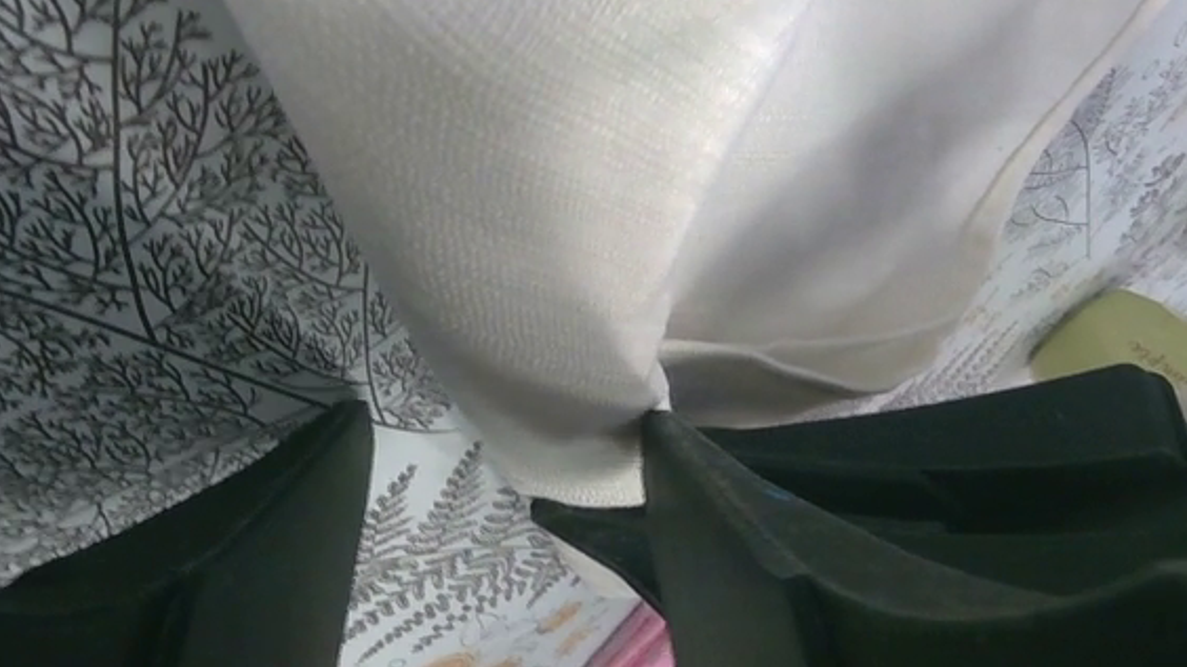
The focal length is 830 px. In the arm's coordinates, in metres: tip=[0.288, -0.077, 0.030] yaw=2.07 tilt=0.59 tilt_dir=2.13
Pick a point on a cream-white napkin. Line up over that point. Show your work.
Cream-white napkin: at (674, 106)
Spot straight below the gripper: (498, 420)
Gap right in the picture ≈ 0.015 m
Gap up in the picture ≈ 0.069 m
Picture right, in the arm's axes = (cos(yaw), sin(yaw)) = (cos(2.07), sin(2.07)) = (-0.479, 0.878)
Picture up, in the arm's axes = (-sin(yaw), cos(yaw)) = (-0.878, -0.479)
Move = gap right × picture right + gap up × picture up = 0.015 × (-0.479, 0.878) + 0.069 × (-0.878, -0.479) = (-0.068, -0.020) m
Target = tip + move = (0.288, -0.077) + (-0.068, -0.020) = (0.220, -0.097) m
Distance to move = √((-0.068)² + (-0.020)²) = 0.071 m
Lined up already (within 0.02 m)? 0.071 ≥ 0.02, so no
